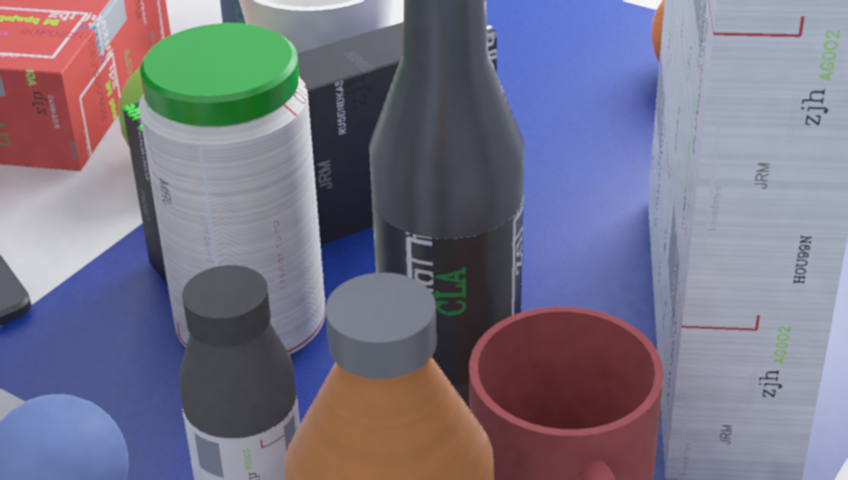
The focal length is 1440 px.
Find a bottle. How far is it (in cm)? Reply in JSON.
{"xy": [235, 378], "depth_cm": 50.8}
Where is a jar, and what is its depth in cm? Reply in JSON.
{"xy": [234, 167], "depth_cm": 59.2}
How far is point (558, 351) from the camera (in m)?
0.554
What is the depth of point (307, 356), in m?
0.669
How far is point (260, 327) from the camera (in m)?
0.505
